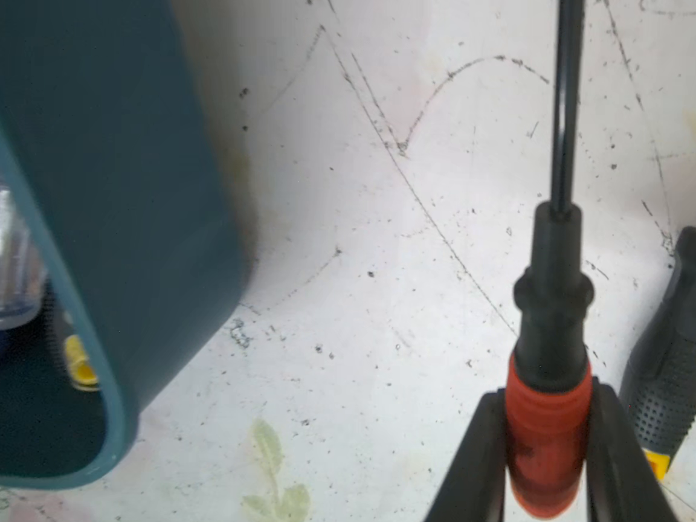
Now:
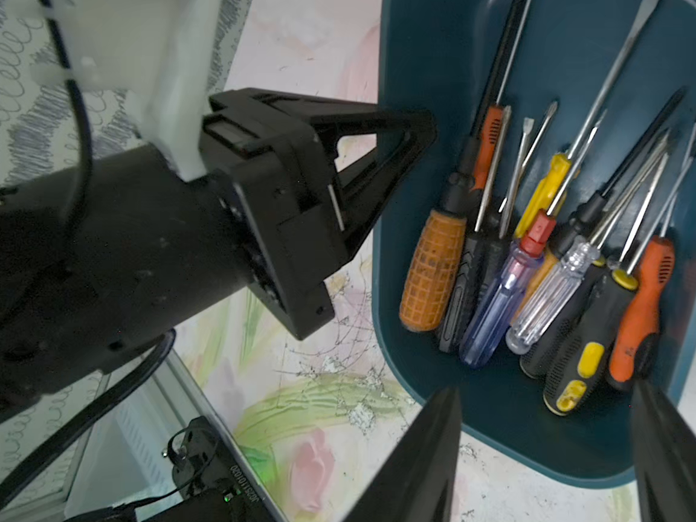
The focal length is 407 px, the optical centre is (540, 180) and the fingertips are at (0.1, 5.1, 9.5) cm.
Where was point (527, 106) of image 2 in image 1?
out of view
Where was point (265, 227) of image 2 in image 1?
out of view
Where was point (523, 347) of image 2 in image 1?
[7, 318]
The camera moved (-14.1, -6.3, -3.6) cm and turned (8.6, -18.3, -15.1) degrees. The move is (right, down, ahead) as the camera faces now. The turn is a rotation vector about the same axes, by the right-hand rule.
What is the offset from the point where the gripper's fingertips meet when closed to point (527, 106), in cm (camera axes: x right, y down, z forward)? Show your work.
Match in image 1: out of view, so can't triangulate
Depth by eye: about 24.3 cm
Right of the camera: about -0.8 cm
Down from the camera: about -4.1 cm
Offset = (right, down, depth) - fingertips = (-0.8, -4.1, 24.3) - (0.1, 5.1, 9.5) = (-0.9, -9.2, 14.8) cm
Between the fingers? no
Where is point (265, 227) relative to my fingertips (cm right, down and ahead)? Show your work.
Match in image 1: out of view, so can't triangulate
Depth by eye: about 12.4 cm
Right of the camera = (x - centre x) * depth / focal length = (265 - 540) * 12.4 / 407 = -8.4 cm
Down from the camera = (y - centre y) * depth / focal length = (227 - 180) * 12.4 / 407 = 1.4 cm
Offset = (right, down, depth) - fingertips = (-8.4, 1.4, 12.4) - (0.1, 5.1, 9.5) = (-8.5, -3.7, 2.9) cm
Between the fingers? no
